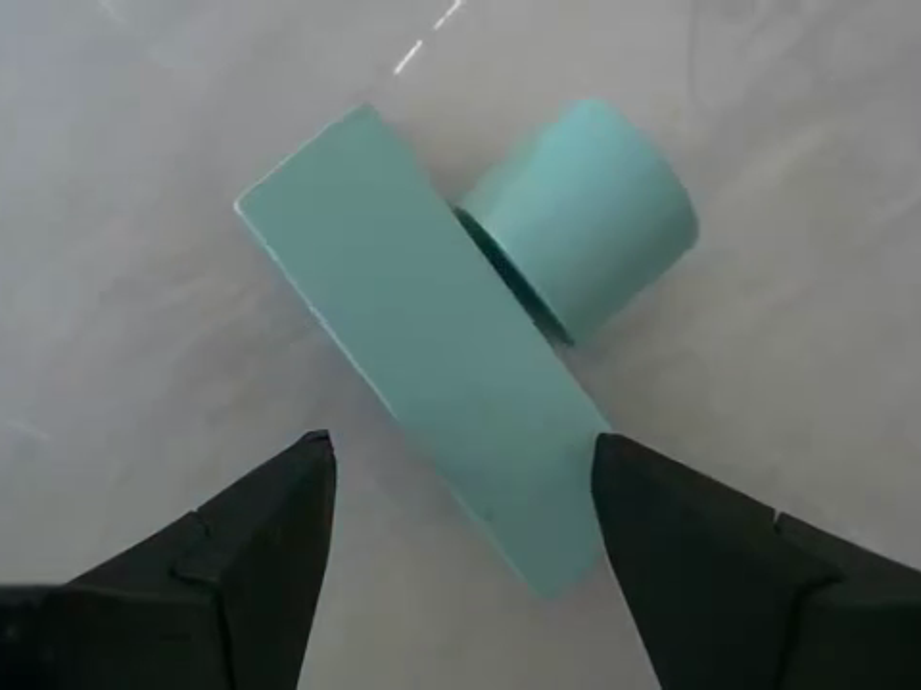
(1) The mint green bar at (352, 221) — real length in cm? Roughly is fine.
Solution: approx. 8cm
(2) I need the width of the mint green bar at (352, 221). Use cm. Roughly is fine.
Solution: approx. 3cm
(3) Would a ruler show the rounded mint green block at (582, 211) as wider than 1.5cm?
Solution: yes
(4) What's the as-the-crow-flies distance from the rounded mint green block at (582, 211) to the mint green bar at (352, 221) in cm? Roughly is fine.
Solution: approx. 4cm
